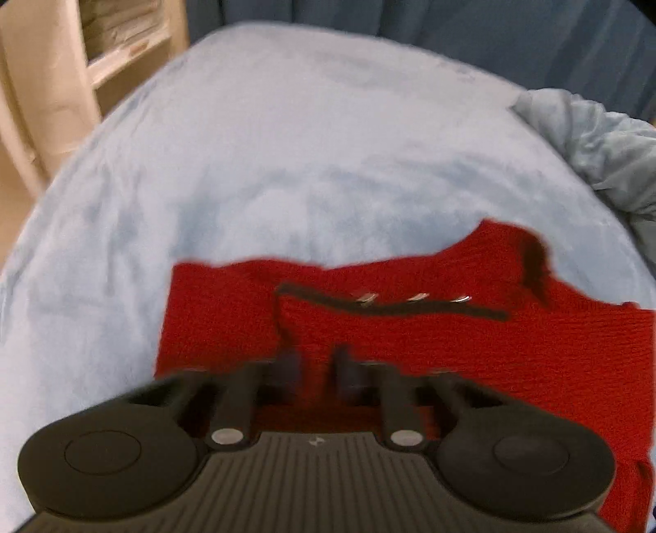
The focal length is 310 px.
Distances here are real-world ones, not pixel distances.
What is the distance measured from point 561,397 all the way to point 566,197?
0.402 metres

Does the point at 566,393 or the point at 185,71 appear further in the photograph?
the point at 185,71

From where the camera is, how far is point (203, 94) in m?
0.373

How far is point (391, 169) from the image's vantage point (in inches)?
12.47

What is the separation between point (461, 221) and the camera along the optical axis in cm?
28.6

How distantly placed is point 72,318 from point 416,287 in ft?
0.823

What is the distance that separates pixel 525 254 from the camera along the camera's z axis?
22.7 centimetres

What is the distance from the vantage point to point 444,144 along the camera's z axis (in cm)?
37.7

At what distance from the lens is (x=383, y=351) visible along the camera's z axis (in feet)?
0.539

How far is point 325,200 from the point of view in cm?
27.1

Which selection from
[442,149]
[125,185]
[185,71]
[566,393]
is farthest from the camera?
[185,71]

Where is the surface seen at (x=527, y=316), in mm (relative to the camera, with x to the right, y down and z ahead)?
(153, 33, 188)

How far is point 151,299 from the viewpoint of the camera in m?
0.189

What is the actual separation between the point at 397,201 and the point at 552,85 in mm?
1035

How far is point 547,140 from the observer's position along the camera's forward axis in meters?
0.518

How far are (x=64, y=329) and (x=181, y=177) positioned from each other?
0.576 feet

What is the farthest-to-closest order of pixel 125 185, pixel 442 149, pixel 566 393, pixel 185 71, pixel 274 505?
pixel 185 71, pixel 442 149, pixel 125 185, pixel 566 393, pixel 274 505

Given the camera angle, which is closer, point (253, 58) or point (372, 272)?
point (372, 272)

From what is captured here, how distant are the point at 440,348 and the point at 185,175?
0.266 m

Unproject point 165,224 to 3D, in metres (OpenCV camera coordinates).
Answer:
(-0.131, -0.041, 0.227)

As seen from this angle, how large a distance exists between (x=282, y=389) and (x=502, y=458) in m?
0.069

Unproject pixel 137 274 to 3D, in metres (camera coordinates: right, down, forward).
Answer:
(-0.137, 0.001, 0.198)

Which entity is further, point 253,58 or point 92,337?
point 253,58
